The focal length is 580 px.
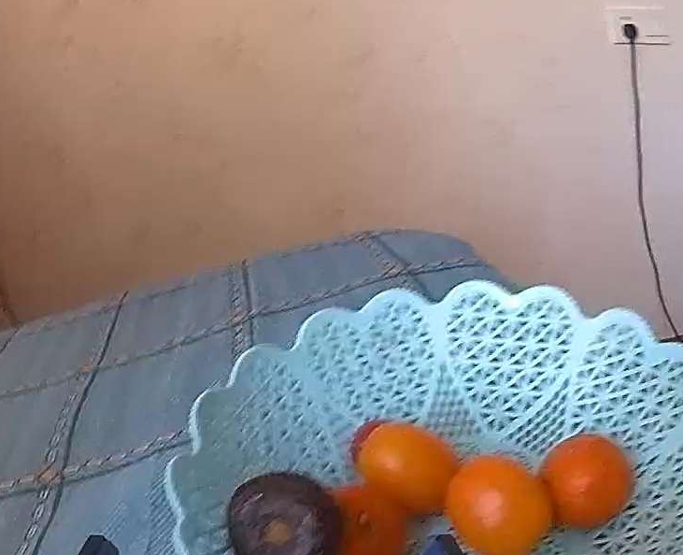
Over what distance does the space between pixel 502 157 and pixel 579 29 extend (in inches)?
14.33

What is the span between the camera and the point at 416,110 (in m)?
1.153

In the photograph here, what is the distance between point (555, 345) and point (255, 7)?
0.986 m

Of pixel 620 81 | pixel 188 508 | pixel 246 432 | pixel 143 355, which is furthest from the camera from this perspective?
pixel 620 81

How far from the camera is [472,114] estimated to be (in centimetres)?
116.8

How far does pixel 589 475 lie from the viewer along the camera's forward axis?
0.629 feet

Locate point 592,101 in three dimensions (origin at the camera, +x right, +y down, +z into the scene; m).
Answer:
(0.573, -0.423, 1.187)

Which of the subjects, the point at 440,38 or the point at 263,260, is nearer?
the point at 263,260

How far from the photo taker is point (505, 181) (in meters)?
1.230

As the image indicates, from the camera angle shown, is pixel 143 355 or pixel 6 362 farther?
pixel 6 362

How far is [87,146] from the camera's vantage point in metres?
1.077

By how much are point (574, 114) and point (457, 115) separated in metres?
0.282

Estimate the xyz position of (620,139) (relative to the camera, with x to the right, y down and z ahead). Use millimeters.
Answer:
(658, -352, 1225)

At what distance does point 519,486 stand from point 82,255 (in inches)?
45.31

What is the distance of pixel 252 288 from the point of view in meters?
0.483

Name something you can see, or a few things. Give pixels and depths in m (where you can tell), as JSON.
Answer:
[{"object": "cable", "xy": [636, 108]}, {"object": "light blue lattice basket", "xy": [506, 360], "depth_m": 0.281}]

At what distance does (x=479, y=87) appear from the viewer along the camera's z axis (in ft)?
3.777

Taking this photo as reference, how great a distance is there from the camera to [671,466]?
0.628 ft
